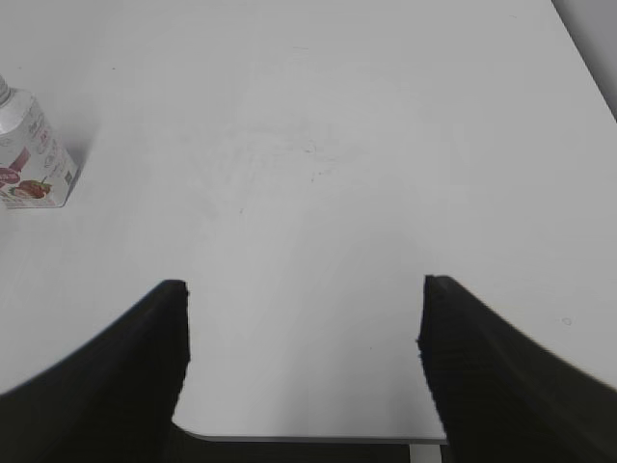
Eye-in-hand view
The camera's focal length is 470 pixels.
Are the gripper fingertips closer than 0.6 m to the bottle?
yes
